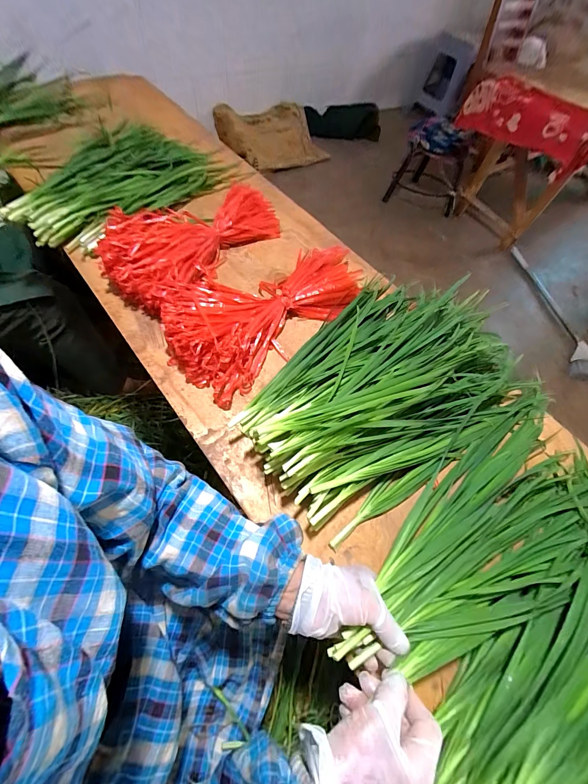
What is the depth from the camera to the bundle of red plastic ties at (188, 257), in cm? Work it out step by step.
Opposite edges: (111, 288), (259, 192)
Real size parallel to the image plane ≈ 31.7 cm
Apparent size = √((259 − 111)² + (288 − 192)²) = 176 px
Focal length ≈ 310 px
Distance = focal length × real size ÷ apparent size = 310 × 31.7 ÷ 176 = 55.8 cm
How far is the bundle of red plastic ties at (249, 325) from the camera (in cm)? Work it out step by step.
Opposite edges: (188, 382), (341, 247)
Real size parallel to the image plane ≈ 34.2 cm
Apparent size = √((341 − 188)² + (382 − 247)²) = 204 px
Distance = focal length × real size ÷ apparent size = 310 × 34.2 ÷ 204 = 52.0 cm
